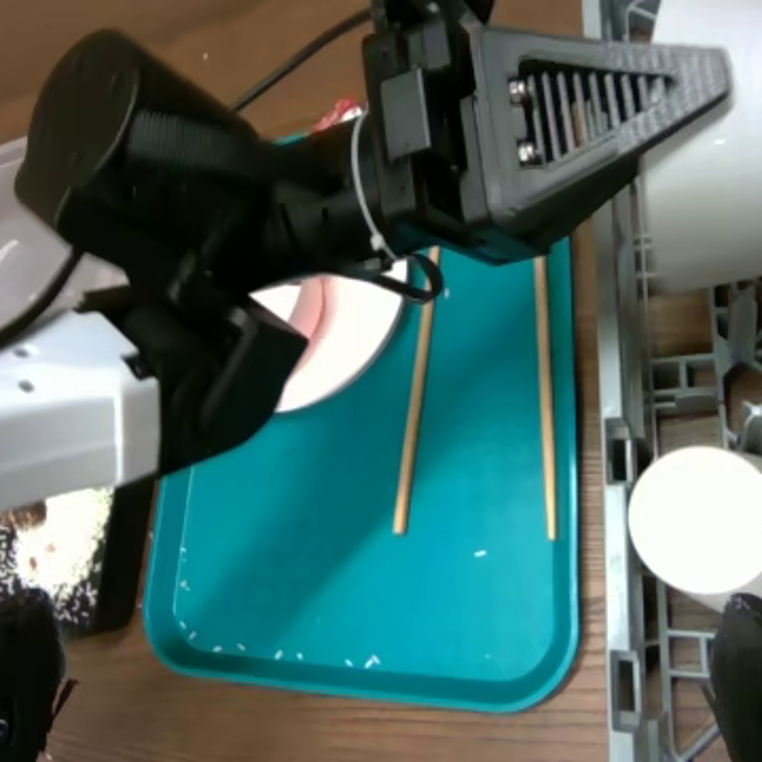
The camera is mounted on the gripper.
For someone facing the lens head-on, which arm, left or right, would have to reach across their body to touch the white cup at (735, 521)?
(a) left
(b) right
b
If the camera image were accidentally flipped horizontally twice, which side of the gripper would the white cup be on, right or left?
(a) right
(b) left
a
